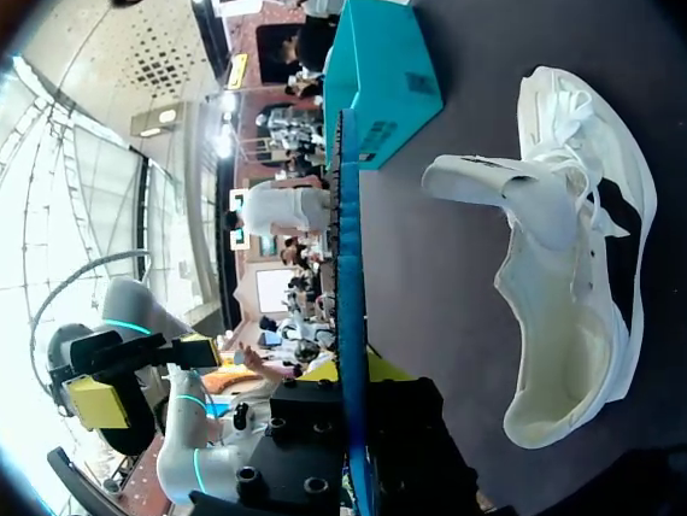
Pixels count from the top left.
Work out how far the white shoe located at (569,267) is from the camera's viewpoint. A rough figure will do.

12 centimeters

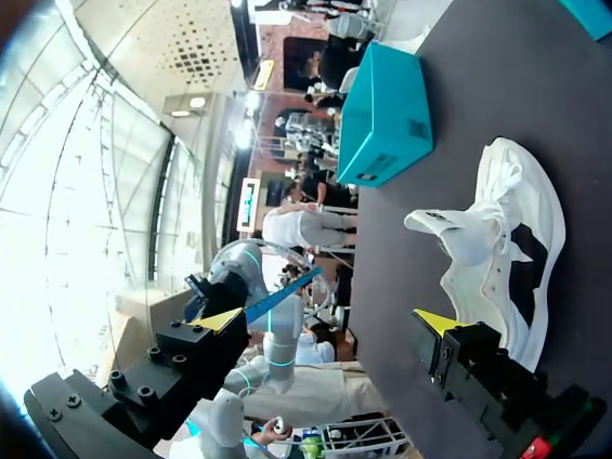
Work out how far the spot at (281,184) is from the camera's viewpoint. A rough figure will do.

645 centimeters

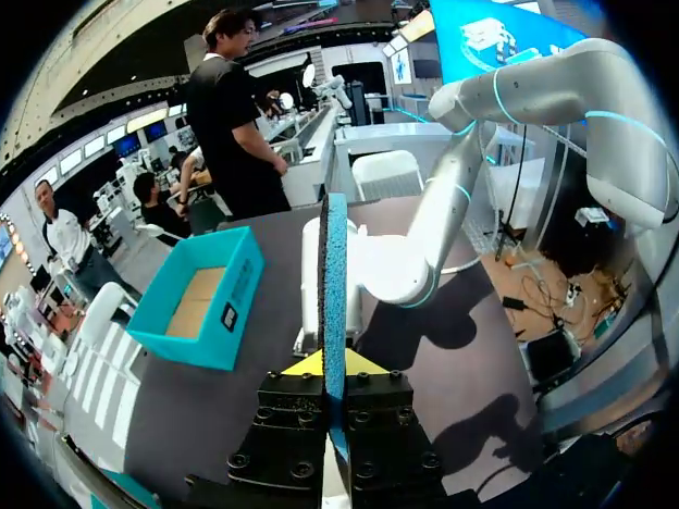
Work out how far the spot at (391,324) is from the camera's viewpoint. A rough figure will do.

48 centimeters

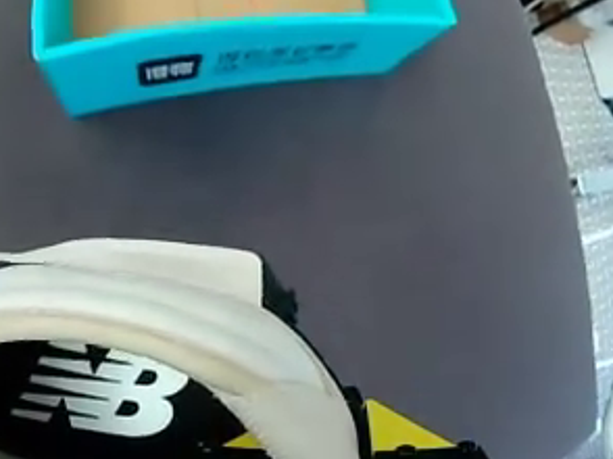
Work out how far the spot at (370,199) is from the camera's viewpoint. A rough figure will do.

49 centimeters

